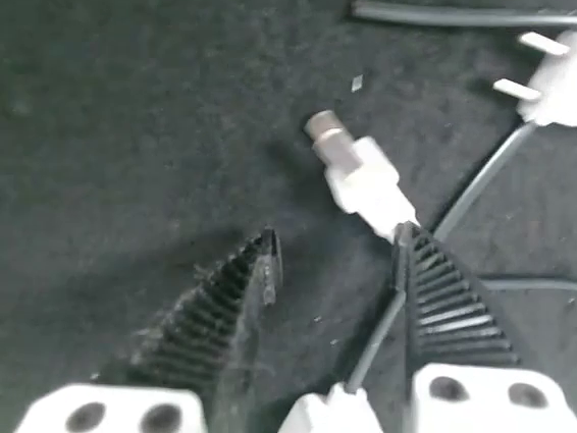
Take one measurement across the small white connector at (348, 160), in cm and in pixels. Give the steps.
Physical size: about 3.8 cm
Edge pixels: (317, 113), (394, 228)
Size in the image = sqrt((394 - 317)^2 + (228 - 113)^2) = 138 px
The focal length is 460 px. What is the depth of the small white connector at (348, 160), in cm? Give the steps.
Distance from the camera = focal length * physical size / size in the image = 460 * 3.8 / 138 = 12.7 cm
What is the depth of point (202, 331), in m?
0.092
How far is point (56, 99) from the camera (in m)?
0.102
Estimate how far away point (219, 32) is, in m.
0.106
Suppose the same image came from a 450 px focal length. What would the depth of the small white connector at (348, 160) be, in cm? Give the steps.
Distance from the camera = focal length * physical size / size in the image = 450 * 3.8 / 138 = 12.4 cm
